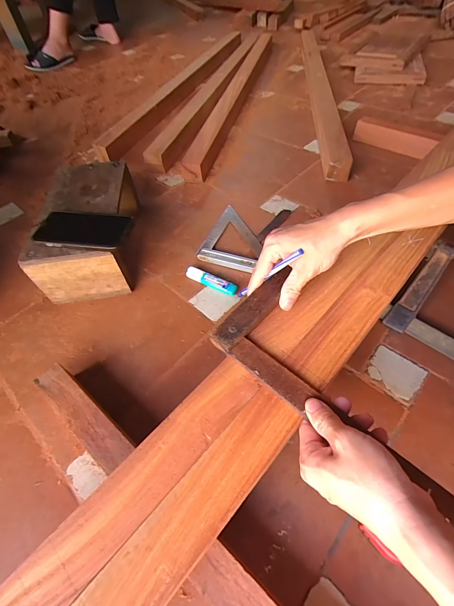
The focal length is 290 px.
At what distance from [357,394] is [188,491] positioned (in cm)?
27.7

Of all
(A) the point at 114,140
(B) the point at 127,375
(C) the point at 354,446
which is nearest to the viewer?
(C) the point at 354,446

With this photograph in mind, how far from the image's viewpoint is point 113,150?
0.888 metres

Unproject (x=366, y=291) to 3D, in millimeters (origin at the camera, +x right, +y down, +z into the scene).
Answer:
(192, -16, 404)

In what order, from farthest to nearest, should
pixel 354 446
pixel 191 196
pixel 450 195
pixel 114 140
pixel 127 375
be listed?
pixel 114 140, pixel 191 196, pixel 127 375, pixel 450 195, pixel 354 446

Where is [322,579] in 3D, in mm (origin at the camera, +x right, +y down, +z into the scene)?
(102, 294, 311)

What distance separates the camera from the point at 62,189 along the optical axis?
0.577 metres

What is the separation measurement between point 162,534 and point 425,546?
7.99 inches

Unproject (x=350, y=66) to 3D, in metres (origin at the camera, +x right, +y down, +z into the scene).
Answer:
(0.500, -0.957, 1.183)

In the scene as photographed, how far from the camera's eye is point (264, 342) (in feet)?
1.203

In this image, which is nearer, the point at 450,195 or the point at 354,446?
the point at 354,446

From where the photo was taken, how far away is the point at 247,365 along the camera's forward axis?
0.340 meters

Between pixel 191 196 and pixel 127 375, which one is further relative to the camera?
pixel 191 196

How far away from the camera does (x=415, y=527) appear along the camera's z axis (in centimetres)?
19.3

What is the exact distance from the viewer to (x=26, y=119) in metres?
1.099

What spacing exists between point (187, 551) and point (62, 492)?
0.218m

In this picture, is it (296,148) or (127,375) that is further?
(296,148)

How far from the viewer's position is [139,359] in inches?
18.85

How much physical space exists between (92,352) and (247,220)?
1.416 feet

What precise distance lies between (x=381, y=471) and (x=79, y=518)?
266 mm

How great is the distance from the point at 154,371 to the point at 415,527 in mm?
364

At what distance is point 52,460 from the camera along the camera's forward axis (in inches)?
15.62

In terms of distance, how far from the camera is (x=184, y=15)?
1.769m
